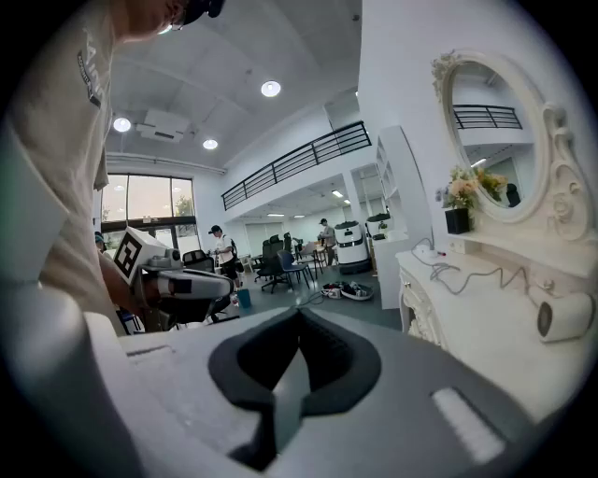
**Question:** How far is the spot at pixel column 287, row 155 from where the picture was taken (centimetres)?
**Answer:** 437.4 cm

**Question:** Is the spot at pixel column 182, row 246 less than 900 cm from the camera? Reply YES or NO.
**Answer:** YES

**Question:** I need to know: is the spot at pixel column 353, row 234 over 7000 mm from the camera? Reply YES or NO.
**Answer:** NO

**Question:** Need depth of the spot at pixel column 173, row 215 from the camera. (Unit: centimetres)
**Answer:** 444.1 cm

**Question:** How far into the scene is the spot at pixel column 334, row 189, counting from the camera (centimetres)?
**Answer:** 495.7 cm

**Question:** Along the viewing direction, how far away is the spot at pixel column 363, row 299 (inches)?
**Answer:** 67.8 in

